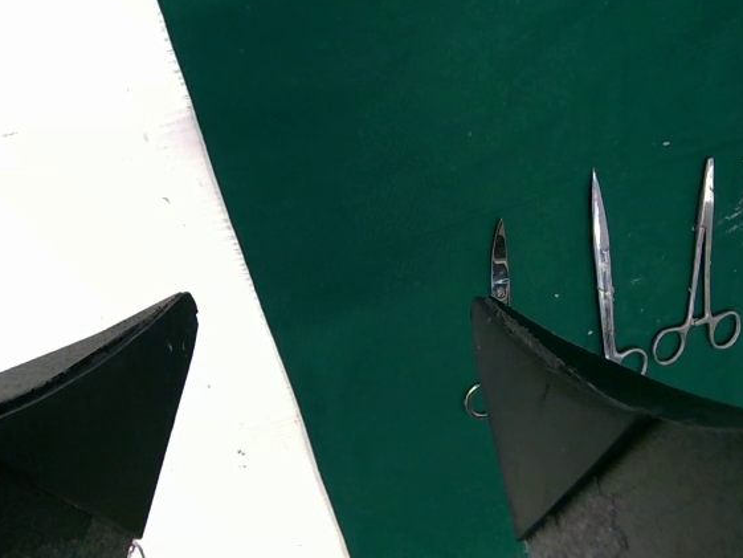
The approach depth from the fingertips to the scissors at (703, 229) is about 13.2 centimeters.
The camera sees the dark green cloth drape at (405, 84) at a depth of 25.8 centimeters.
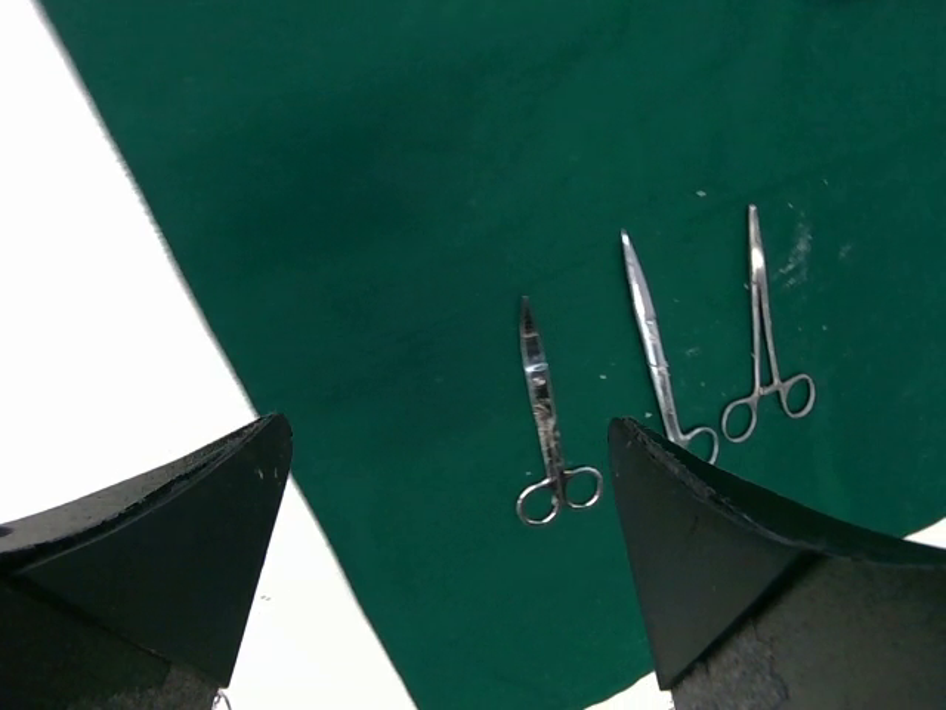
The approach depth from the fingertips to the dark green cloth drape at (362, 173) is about 14.0 centimeters.
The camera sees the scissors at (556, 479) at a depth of 32.4 centimeters.
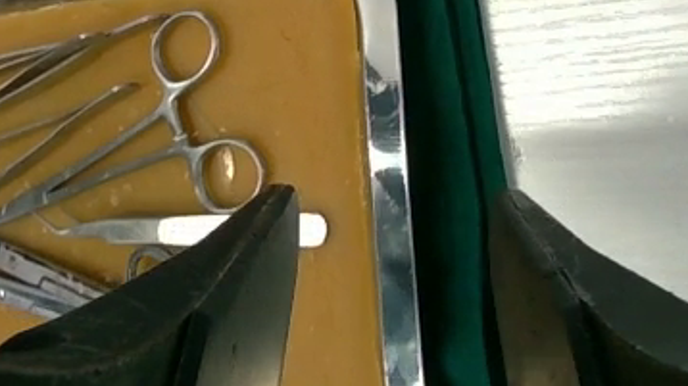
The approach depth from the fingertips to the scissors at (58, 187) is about 7.0 centimeters.
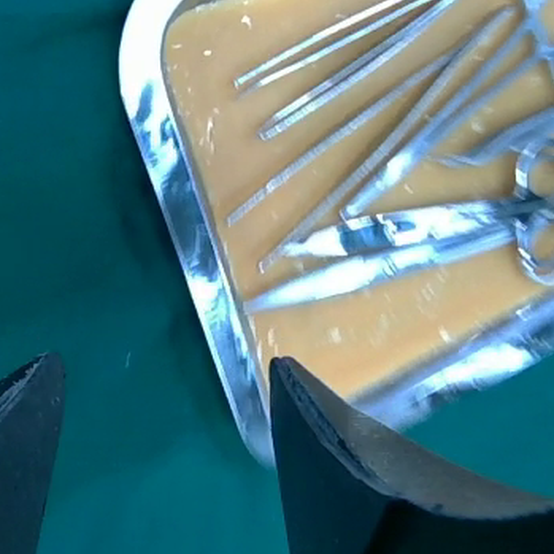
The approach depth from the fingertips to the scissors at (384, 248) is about 8.7 centimeters.
